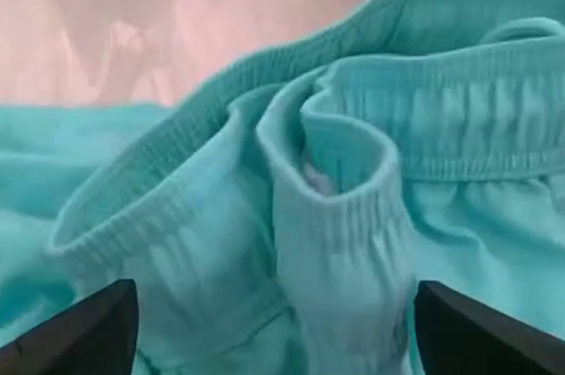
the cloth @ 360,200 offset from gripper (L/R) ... right 1.7 centimeters
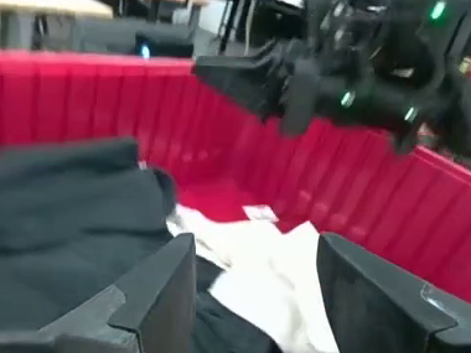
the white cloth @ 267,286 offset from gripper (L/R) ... right 3.0 centimeters
